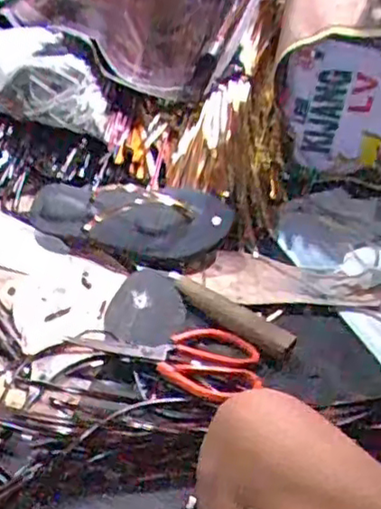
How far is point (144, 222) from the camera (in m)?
0.80
